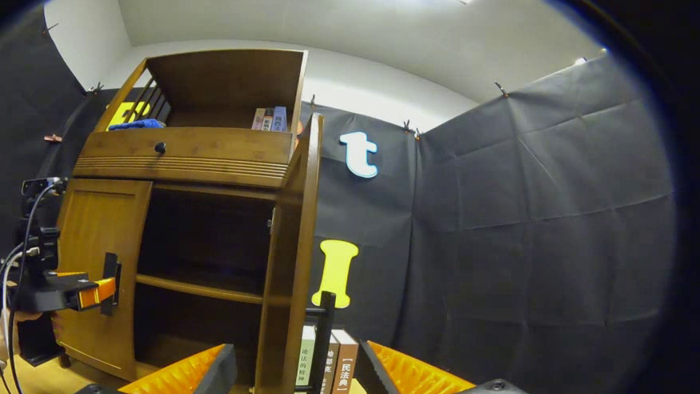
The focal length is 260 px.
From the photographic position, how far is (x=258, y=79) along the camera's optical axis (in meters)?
0.793

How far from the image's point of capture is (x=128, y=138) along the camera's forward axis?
1.432ft

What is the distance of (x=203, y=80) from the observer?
756 mm

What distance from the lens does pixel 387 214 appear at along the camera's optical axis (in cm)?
114.7

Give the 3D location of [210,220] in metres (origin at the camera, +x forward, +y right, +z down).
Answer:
(0.759, -0.460, 0.081)

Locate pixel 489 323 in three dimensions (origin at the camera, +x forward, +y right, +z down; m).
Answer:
(0.642, 0.475, 0.422)

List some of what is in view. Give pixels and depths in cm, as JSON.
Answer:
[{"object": "shoe cabinet", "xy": [198, 168], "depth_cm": 45.3}]

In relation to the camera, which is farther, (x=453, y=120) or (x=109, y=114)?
(x=453, y=120)

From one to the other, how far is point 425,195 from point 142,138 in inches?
43.38

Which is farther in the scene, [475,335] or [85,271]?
[475,335]

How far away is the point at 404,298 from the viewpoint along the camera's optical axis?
3.388 feet

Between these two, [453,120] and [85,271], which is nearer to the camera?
[85,271]

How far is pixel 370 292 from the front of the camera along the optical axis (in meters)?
1.016

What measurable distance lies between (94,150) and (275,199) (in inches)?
20.31

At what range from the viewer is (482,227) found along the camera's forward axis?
825 millimetres

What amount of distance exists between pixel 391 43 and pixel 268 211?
191.4 cm

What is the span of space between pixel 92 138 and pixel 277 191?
55.9cm

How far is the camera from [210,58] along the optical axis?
26.04 inches
